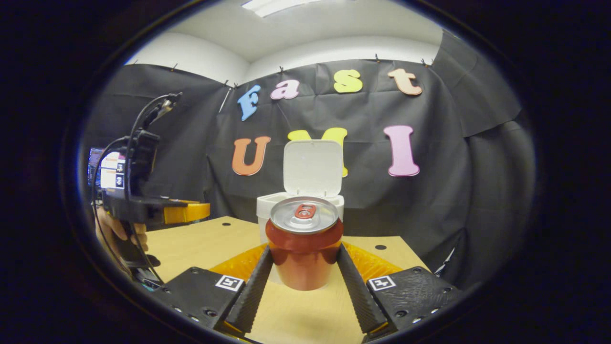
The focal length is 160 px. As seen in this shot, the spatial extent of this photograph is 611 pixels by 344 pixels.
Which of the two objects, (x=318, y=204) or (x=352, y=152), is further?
(x=352, y=152)

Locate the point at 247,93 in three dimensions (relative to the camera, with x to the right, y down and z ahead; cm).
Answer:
(-52.9, -84.0, 108.5)

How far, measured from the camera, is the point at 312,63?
978mm

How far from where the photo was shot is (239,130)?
104.4cm

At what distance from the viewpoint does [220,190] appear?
3.298ft

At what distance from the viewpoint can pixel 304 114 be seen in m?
0.890

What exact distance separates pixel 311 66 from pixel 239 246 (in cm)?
145.7

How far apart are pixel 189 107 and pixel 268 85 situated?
0.695 metres

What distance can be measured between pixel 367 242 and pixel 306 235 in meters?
0.690

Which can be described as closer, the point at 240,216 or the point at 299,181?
the point at 299,181

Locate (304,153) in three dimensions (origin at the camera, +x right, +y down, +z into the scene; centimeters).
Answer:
(-0.9, -8.9, 48.8)

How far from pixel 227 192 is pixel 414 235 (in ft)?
4.024

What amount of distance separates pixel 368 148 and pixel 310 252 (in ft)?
2.448

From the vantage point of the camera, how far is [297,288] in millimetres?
120

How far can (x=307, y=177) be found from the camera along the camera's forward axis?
1.615 ft

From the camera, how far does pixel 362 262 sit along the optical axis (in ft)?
0.315

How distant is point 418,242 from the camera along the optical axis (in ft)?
1.923

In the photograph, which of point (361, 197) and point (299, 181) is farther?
point (361, 197)

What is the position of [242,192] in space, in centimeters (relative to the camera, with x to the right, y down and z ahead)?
(-43.0, 11.6, 94.1)

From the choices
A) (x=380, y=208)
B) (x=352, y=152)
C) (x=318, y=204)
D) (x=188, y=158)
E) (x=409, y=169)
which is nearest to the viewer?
(x=318, y=204)

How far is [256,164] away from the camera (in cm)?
93.9

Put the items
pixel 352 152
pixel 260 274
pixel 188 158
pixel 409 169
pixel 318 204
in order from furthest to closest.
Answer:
pixel 188 158, pixel 352 152, pixel 409 169, pixel 318 204, pixel 260 274

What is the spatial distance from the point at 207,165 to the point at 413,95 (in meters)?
1.573
